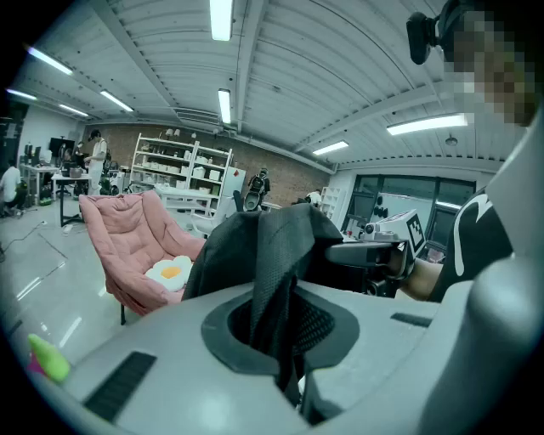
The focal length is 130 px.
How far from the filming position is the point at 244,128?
3.577m

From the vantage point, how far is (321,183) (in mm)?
5059

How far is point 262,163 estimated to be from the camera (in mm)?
4234

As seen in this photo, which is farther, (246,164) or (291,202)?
(291,202)

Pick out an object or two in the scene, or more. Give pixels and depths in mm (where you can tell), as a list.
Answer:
- fried-egg cushion (169,273): 667 mm
- backpack (235,247)
- pink lounge chair (124,234)

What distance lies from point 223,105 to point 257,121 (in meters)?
1.331

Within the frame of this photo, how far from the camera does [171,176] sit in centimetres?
323.2

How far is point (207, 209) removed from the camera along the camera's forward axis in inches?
79.61

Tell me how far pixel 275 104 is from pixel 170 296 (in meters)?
3.350

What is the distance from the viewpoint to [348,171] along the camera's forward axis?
4189 mm

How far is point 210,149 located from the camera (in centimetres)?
325.0

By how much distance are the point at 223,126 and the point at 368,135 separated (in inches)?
152.83

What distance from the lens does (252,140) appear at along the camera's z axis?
3.748 m

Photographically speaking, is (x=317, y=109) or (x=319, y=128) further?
(x=319, y=128)

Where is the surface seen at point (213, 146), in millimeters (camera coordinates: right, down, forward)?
(-1918, -2263, 3616)

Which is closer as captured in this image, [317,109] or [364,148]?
[317,109]

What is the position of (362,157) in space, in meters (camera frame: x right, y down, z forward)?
(2.805, -1.870, 3.368)

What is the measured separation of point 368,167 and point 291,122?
9.351ft
